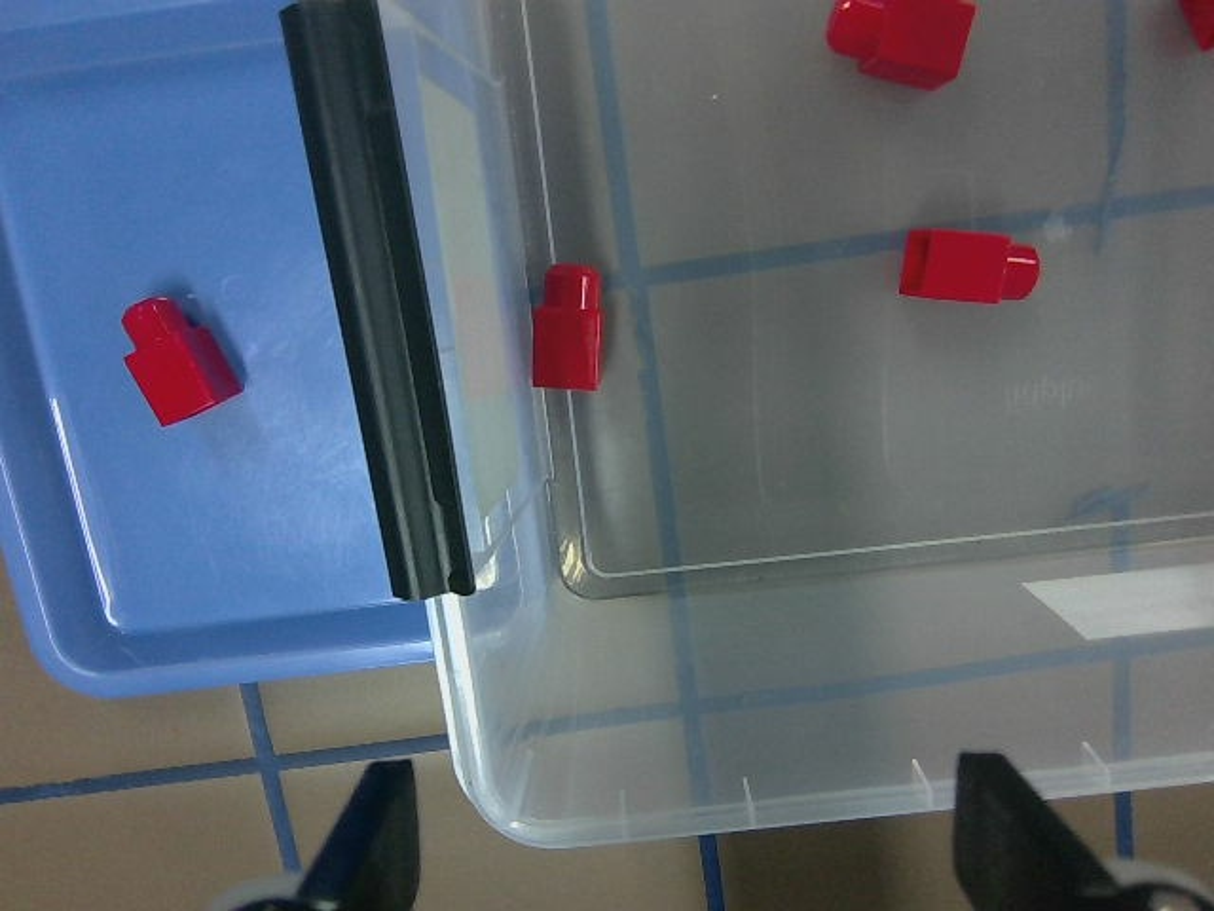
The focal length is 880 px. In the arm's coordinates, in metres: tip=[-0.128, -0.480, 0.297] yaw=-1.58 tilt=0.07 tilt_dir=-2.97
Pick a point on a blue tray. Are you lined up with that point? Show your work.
Blue tray: pixel (203, 551)
Spot straight below the gripper: (633, 470)
Offset right in the picture ≈ -0.225 m
Offset up in the picture ≈ -0.039 m
Picture right, in the arm's axes = (cos(yaw), sin(yaw)) = (cos(-1.58), sin(-1.58)) = (-0.009, -1.000)
Picture up, in the arm's axes = (-sin(yaw), cos(yaw)) = (1.000, -0.009)
Move = offset right × picture right + offset up × picture up = -0.225 × (-0.009, -1.000) + (-0.039) × (1.000, -0.009) = (-0.037, 0.225) m
New position = tip + move = (-0.128, -0.480) + (-0.037, 0.225) = (-0.165, -0.255) m
Length of the move = √((-0.037)² + 0.225²) = 0.228 m
Lined up (within 0.02 m)? 0.228 ≥ 0.02, so no
